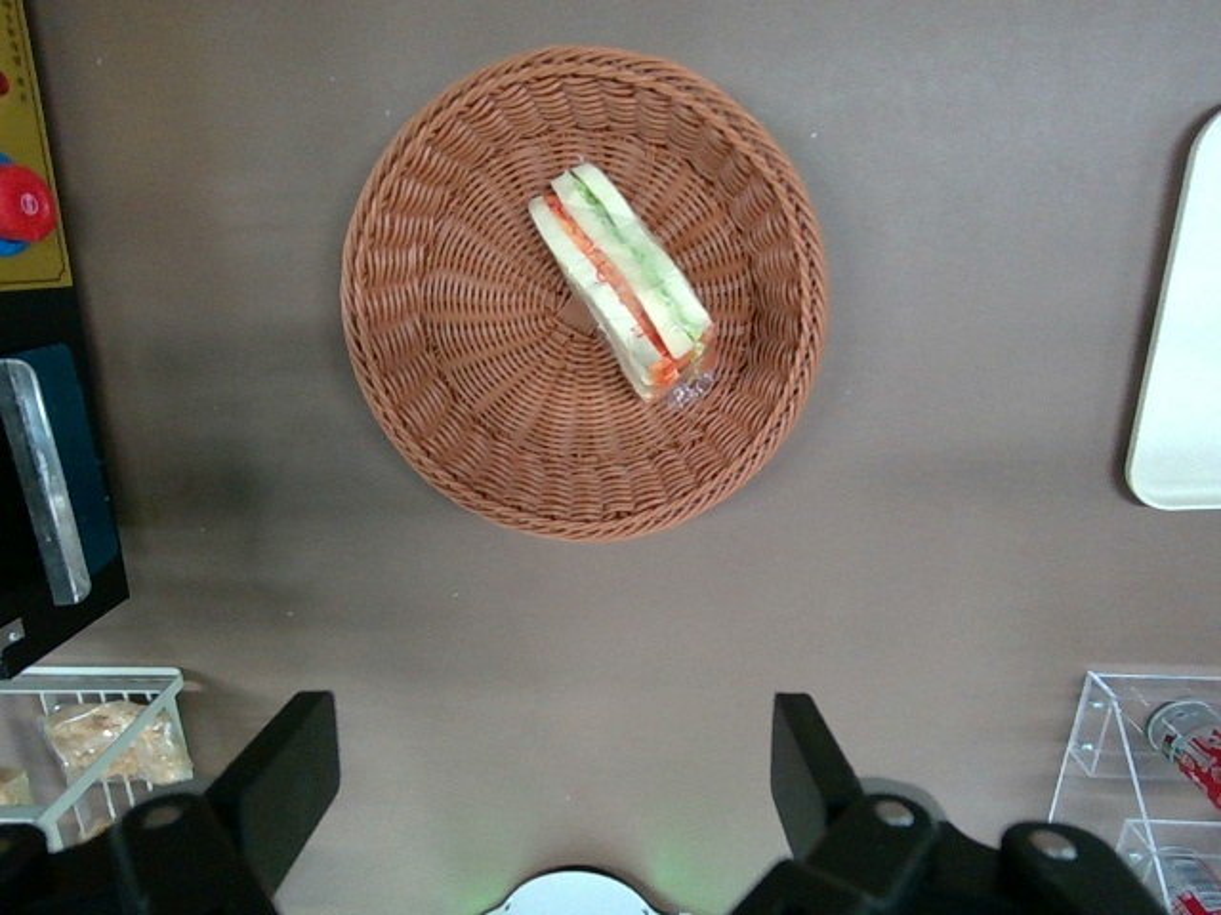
Input: quick one: does the sandwich @ (626, 281) move right or left to get to the basket @ (437, 361)?
Output: left
Input: width of the basket @ (437, 361) more than 70cm? Yes or no?
Output: no
